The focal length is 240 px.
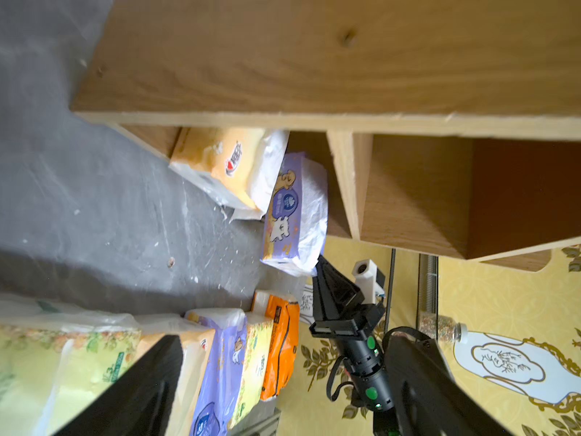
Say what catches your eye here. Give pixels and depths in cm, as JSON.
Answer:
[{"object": "cream pack", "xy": [223, 162], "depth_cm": 19.4}]

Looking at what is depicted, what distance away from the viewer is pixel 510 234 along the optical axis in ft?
0.81

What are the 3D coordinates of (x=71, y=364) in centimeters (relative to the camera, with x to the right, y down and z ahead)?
(-11.5, 7.2, 12.4)

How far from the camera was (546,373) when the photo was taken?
69.4 cm

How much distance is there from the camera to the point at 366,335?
1.031ft

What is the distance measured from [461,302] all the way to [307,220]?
78.3 cm

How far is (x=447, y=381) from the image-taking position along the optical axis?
72 millimetres

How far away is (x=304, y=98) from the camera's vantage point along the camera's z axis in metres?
0.10

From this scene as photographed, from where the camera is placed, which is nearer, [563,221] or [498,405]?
[563,221]

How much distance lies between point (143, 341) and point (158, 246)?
83 mm

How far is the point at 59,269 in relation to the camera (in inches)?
6.04

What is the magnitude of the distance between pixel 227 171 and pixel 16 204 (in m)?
0.13

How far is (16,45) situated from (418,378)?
229 mm

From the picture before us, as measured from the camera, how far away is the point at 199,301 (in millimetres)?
299

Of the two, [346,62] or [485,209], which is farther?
[485,209]

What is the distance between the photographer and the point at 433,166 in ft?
1.25

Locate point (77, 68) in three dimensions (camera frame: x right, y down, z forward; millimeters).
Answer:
(-135, -89, 146)

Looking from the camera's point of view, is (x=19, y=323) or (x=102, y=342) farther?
(x=102, y=342)
